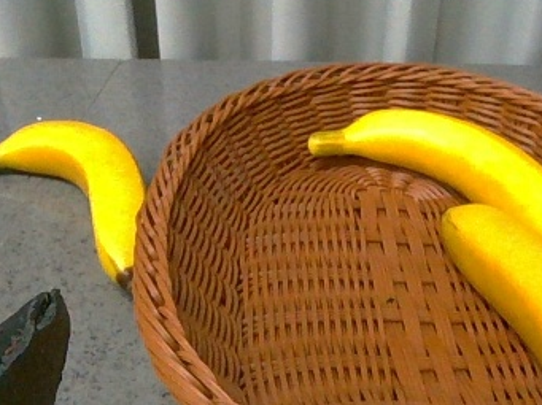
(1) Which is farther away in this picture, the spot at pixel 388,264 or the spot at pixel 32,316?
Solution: spot at pixel 388,264
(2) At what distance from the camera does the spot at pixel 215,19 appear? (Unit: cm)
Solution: 64.6
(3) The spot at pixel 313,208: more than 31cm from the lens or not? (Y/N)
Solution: Y.
